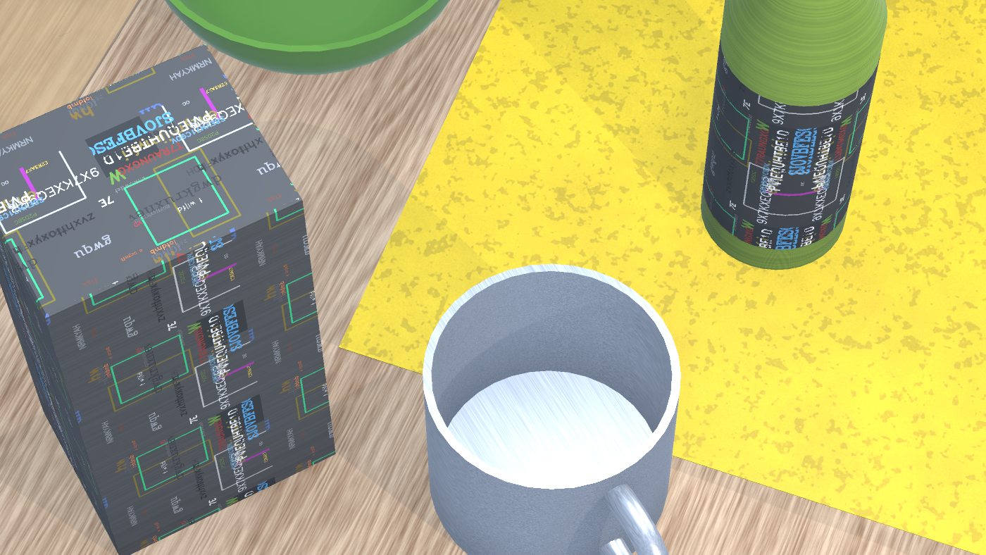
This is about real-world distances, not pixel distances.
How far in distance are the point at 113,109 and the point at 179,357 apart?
0.08 meters

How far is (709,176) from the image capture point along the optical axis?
0.95 metres

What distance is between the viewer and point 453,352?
88.6cm

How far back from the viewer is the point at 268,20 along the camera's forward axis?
1.02 meters

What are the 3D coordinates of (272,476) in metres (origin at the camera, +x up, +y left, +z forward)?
(-0.073, 0.081, 0.910)

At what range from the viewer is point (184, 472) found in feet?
2.86

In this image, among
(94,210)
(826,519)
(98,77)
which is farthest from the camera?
(98,77)

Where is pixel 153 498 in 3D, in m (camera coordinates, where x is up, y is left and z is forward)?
(-0.078, 0.121, 0.876)

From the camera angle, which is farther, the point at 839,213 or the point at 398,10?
the point at 398,10

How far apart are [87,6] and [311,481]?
111.1 centimetres

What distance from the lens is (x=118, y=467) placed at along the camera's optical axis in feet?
2.78

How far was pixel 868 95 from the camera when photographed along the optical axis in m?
0.89

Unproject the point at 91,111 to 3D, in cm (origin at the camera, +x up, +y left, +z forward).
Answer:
(5.3, 12.9, 79.3)

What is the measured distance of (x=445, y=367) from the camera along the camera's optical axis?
885mm

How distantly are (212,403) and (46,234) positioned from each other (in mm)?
105

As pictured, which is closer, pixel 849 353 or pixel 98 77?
pixel 849 353

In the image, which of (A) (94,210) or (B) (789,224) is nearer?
(A) (94,210)

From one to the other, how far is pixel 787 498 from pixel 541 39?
23.0 cm

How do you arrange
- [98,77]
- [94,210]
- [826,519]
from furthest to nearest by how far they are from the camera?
1. [98,77]
2. [826,519]
3. [94,210]

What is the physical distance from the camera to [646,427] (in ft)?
3.03

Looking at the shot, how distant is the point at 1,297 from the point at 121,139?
19.5 centimetres

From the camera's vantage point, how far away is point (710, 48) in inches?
40.16

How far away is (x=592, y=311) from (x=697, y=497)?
82 mm
